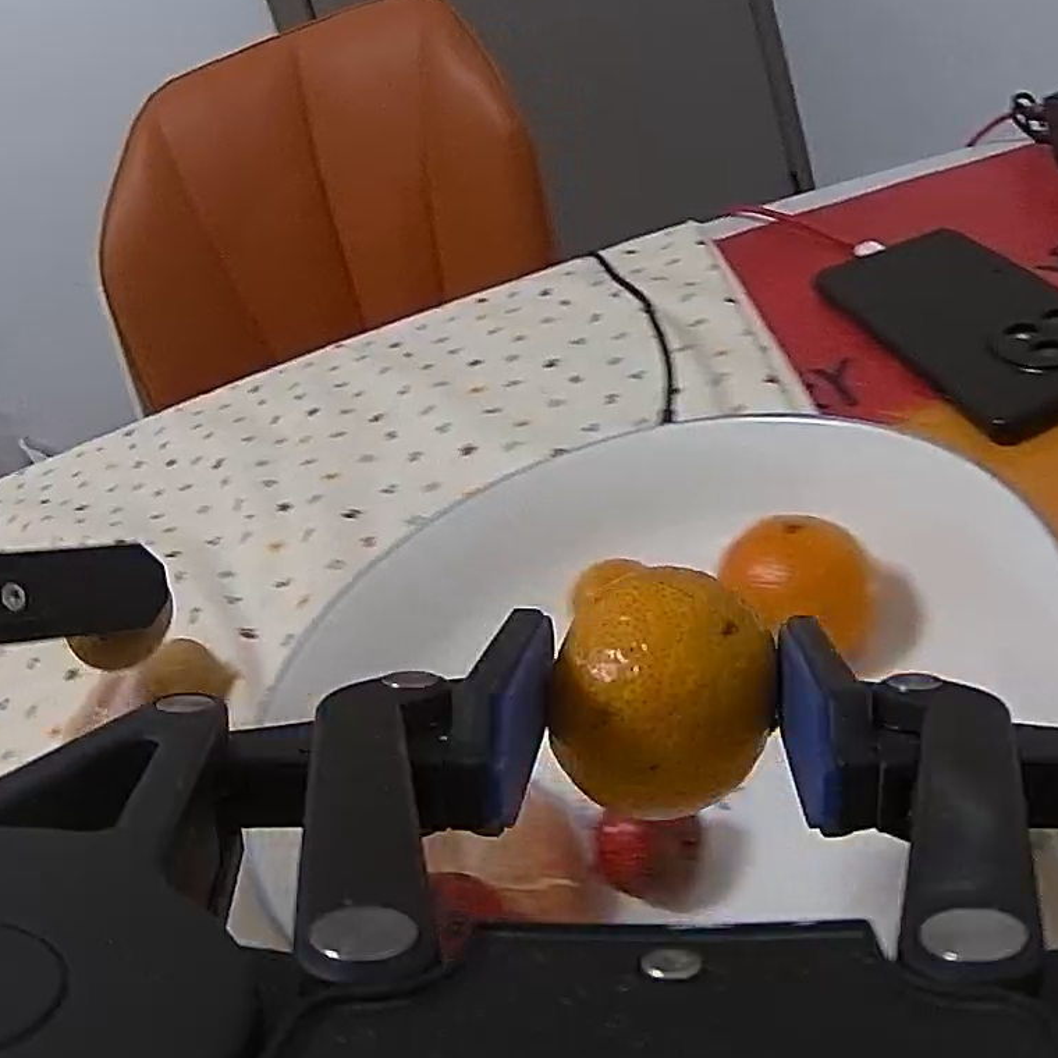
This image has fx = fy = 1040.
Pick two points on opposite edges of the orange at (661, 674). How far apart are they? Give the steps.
True size ≈ 3.3 cm
Endpoints: (661, 568), (661, 817)
Size in the image = 817 - 568 = 249 px
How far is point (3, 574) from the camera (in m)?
0.14
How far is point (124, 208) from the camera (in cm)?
95.1
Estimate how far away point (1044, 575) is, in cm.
22.9
